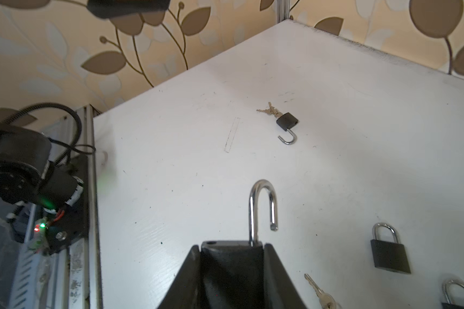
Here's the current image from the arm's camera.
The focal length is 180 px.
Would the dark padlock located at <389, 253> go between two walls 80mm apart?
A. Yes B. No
A
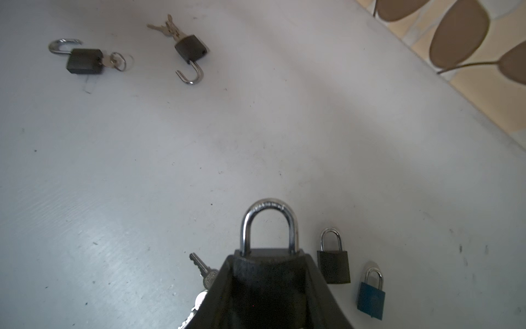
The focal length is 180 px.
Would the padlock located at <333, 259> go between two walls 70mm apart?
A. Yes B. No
A
